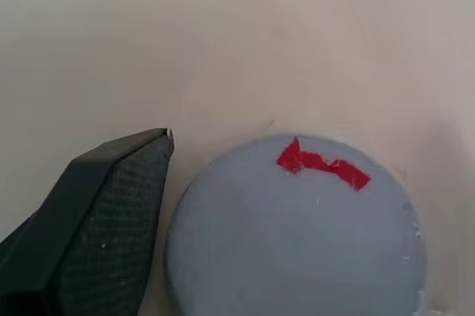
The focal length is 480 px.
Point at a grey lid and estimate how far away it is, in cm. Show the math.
Location: (298, 267)
Endpoints: (179, 311), (417, 218)
Apparent size = √((417 − 179)² + (311 − 218)²) = 256 px
True size ≈ 4.6 cm
Distance from the camera = focal length × true size ÷ apparent size = 480 × 4.6 ÷ 256 = 8.6 cm
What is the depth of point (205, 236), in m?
0.085
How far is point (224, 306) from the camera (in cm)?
7.8
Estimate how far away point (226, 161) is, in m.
0.094
